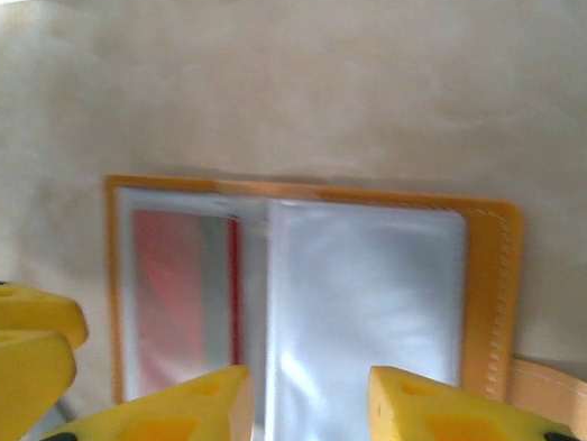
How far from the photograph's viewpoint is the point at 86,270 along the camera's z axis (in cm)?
21.6

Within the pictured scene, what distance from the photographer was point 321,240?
130 mm

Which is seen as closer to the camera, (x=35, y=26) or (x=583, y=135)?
(x=583, y=135)

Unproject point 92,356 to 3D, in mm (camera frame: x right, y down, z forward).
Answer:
(-99, 67, 219)

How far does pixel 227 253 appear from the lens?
0.151 meters

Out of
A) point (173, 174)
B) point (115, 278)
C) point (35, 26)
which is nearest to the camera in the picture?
point (173, 174)

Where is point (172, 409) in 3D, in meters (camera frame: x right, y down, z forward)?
(-0.020, 0.030, 0.072)

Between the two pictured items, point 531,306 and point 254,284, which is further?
point 254,284

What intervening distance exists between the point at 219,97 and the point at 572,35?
0.361 ft

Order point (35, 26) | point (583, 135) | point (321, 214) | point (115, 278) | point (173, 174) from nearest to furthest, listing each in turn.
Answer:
point (583, 135)
point (321, 214)
point (173, 174)
point (115, 278)
point (35, 26)

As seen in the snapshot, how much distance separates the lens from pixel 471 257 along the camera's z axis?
11.3 cm

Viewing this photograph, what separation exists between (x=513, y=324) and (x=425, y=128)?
0.056 meters

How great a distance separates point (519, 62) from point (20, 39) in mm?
242

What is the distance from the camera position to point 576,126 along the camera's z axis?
0.328ft

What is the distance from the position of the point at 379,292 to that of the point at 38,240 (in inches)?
7.85

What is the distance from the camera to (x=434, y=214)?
11.4cm

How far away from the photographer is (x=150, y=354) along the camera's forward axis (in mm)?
183

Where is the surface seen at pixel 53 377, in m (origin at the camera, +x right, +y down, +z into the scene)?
(-0.065, 0.043, 0.121)

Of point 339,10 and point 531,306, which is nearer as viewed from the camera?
point 531,306

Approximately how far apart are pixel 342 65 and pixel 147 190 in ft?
0.309

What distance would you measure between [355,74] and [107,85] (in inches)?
4.76

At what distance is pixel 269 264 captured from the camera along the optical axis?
14.1cm

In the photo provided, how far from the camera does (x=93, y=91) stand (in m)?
0.202
